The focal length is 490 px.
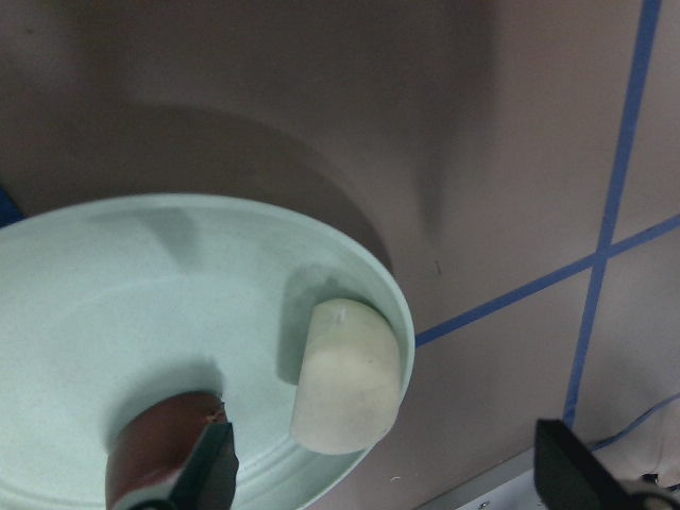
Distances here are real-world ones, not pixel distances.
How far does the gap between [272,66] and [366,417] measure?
0.130 meters

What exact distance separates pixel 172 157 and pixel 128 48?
3.3 centimetres

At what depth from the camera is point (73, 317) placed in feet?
0.540

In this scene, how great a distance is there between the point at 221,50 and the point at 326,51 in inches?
1.26

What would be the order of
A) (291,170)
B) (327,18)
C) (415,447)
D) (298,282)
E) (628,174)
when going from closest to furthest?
(327,18) → (291,170) → (298,282) → (628,174) → (415,447)

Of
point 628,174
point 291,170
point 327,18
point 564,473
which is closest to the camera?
point 564,473

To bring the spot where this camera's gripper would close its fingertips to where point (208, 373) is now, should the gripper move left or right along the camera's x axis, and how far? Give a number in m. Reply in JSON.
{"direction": "left", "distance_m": 0.068}

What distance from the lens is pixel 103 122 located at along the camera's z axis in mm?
139

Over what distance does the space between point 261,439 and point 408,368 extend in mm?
83

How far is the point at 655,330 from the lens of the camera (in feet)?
1.159

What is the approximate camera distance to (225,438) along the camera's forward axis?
0.136m

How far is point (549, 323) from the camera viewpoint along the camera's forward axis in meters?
0.292

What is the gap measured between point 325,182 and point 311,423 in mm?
93

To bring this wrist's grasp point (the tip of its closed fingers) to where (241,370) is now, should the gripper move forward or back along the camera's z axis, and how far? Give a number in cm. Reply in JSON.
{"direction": "forward", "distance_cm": 4.8}

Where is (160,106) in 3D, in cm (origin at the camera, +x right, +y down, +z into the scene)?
(-5.3, -4.3, 14.2)

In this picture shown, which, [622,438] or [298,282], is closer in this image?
[298,282]

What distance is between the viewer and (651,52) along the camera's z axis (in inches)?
7.96

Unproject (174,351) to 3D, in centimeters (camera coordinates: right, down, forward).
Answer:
(-6.5, 3.7, 18.9)

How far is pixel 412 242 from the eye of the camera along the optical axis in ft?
0.694

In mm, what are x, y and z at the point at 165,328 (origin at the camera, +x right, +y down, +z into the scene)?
(-66, 28, 181)

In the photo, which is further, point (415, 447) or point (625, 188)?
point (415, 447)

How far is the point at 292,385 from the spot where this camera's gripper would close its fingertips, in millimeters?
75

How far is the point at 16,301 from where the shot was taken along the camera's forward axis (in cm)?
15.3

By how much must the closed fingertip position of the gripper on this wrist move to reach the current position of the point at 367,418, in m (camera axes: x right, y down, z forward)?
(-0.003, 0.005, 0.029)

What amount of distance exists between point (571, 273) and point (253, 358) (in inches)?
7.01

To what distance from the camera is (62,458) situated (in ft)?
0.648

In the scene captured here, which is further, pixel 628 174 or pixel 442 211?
pixel 628 174
